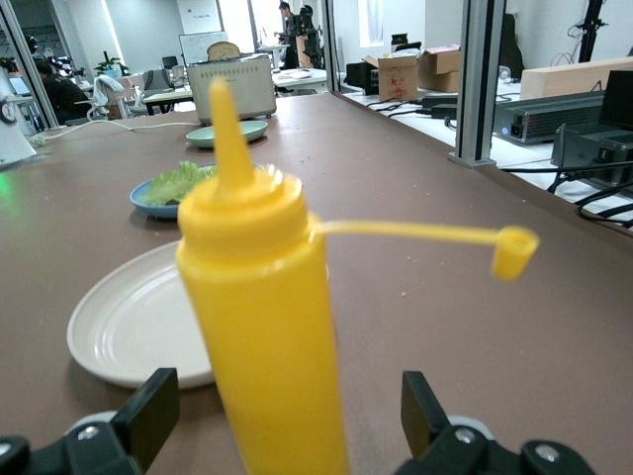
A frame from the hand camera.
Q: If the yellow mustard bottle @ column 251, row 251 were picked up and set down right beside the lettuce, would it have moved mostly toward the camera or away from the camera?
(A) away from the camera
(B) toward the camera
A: A
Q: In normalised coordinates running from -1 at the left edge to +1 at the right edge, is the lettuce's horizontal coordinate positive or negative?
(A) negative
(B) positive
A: A
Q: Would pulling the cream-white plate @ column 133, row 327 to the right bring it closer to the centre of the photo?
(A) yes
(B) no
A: A
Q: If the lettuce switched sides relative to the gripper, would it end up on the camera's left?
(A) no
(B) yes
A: A
